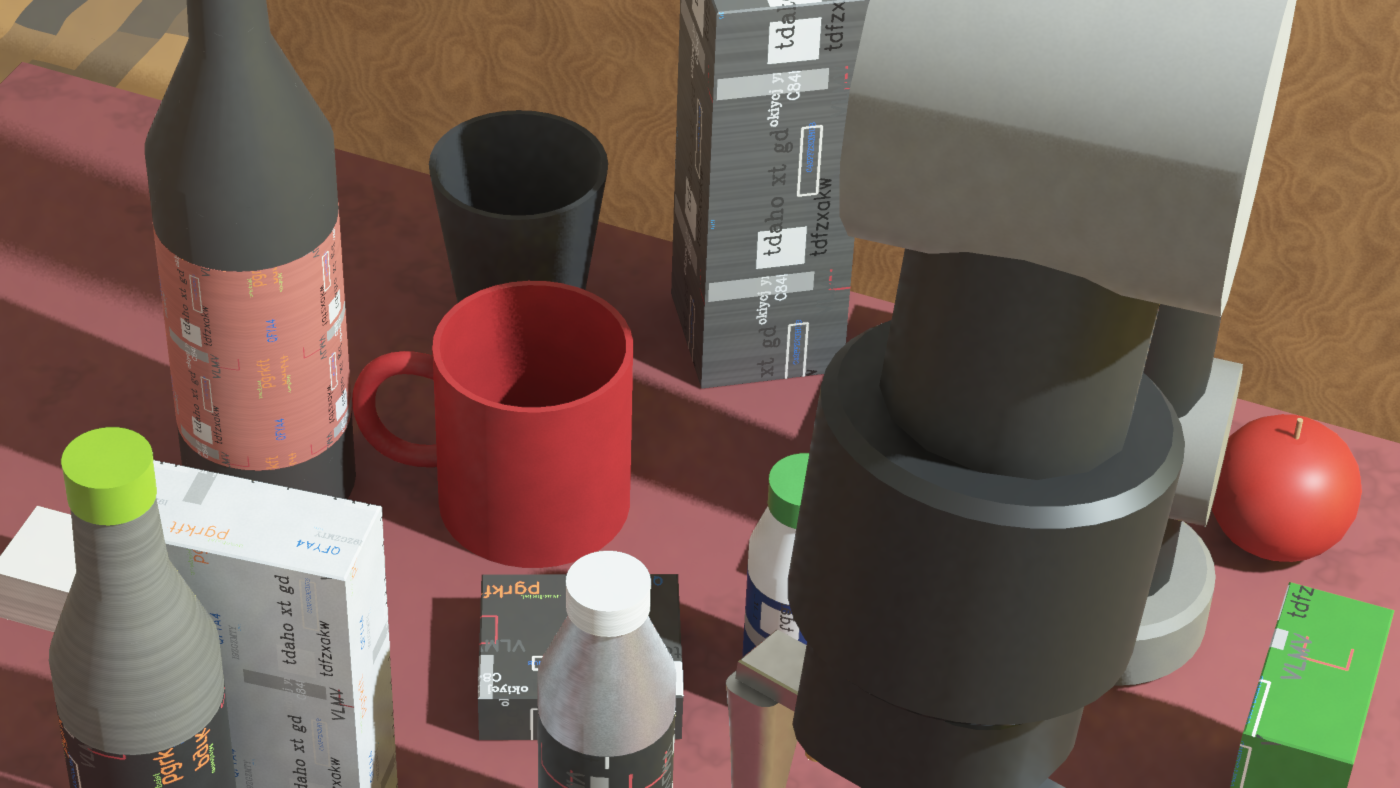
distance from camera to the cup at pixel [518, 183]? 1.39 metres
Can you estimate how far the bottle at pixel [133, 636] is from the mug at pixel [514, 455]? 0.25 metres
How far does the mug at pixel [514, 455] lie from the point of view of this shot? 1.24 metres
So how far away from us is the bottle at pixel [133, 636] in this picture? 1.02 metres
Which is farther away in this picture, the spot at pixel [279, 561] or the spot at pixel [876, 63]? the spot at pixel [279, 561]
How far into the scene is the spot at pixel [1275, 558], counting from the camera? 1.28 metres
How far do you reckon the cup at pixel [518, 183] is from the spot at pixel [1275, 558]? 0.39 metres
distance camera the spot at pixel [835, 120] 1.28 metres
